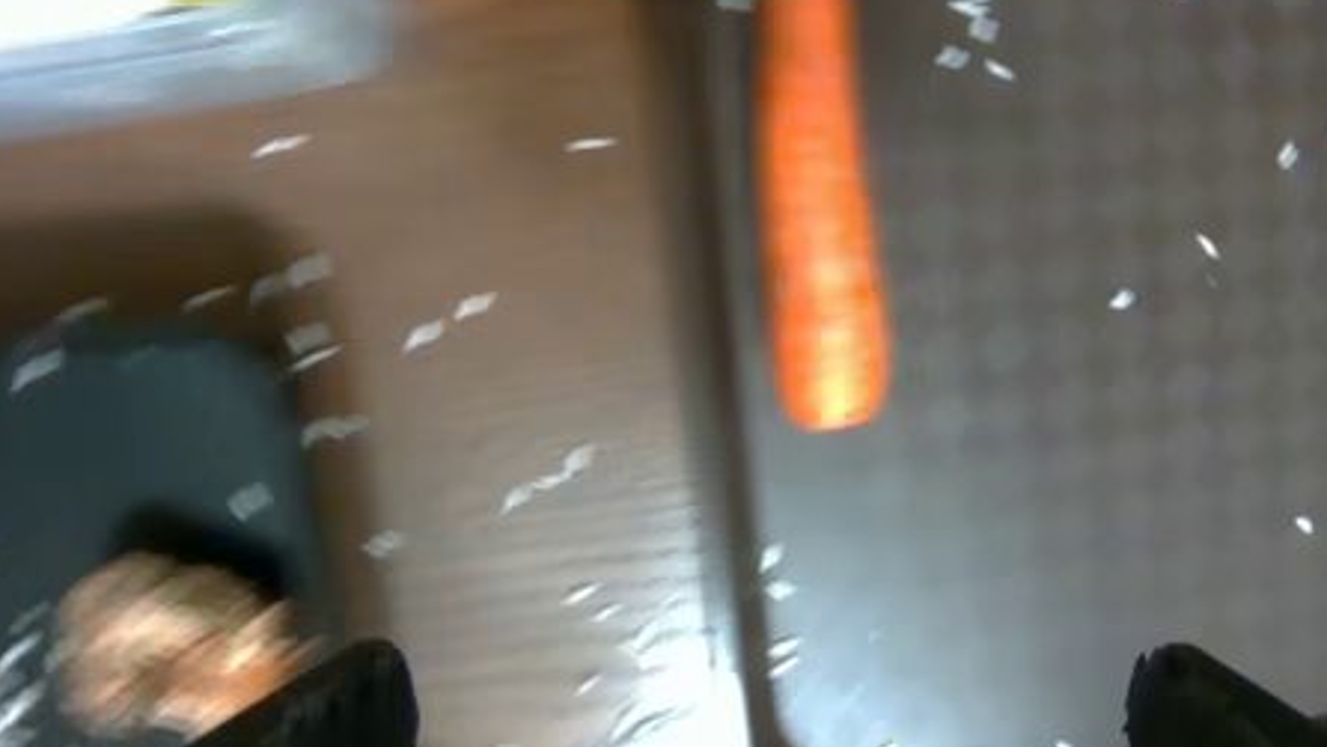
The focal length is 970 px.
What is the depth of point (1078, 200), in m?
0.263
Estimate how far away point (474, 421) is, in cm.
25.1
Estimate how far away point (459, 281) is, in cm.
24.6
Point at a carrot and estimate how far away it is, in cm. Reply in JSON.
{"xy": [816, 206], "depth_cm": 23.2}
